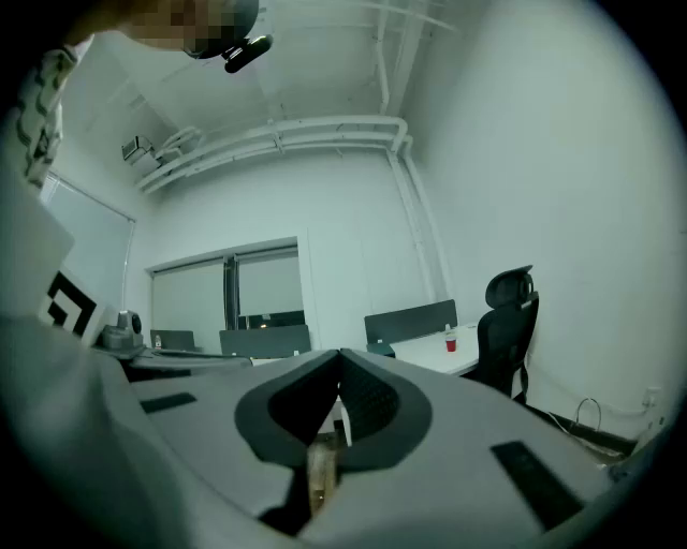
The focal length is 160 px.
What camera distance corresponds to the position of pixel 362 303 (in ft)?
4.384

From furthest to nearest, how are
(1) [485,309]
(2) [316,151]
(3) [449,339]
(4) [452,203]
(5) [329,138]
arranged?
(2) [316,151], (5) [329,138], (4) [452,203], (1) [485,309], (3) [449,339]

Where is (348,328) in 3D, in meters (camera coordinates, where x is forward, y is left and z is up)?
(1.294, -0.050, -0.470)

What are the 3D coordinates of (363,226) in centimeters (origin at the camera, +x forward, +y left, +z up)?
(146.9, -19.6, 41.8)

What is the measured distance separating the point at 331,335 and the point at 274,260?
36.10 inches

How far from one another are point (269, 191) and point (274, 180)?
5.79 inches

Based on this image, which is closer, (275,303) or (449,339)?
(449,339)

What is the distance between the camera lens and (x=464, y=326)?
1170 mm

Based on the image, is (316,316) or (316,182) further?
(316,182)

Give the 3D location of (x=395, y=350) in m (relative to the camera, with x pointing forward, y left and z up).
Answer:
(1.039, -0.372, -0.548)

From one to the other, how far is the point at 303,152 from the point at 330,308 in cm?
177.5

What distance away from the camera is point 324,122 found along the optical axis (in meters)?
1.234

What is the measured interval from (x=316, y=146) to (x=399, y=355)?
2053 mm

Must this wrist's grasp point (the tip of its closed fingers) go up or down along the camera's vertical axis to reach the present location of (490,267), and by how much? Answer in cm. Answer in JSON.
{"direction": "up", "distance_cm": 8.4}

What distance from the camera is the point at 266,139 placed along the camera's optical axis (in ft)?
4.489

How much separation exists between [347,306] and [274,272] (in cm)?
79.5

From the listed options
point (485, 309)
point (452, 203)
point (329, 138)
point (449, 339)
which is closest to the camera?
point (449, 339)

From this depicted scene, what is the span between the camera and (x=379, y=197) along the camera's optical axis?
1539 millimetres

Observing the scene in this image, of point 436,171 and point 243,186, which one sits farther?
point 243,186

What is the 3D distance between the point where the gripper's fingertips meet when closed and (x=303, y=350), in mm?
1230

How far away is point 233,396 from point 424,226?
1747mm

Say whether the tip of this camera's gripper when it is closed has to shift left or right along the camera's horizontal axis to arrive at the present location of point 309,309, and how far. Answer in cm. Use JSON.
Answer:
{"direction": "left", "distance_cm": 25.9}

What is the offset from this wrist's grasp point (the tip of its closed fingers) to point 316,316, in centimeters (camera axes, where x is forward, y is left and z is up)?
(118.6, 20.7, -31.7)

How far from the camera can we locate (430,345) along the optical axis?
3.163 ft

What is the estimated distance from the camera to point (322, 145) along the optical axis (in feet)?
4.854

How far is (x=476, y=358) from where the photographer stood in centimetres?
60.9

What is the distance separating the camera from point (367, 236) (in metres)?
1.452
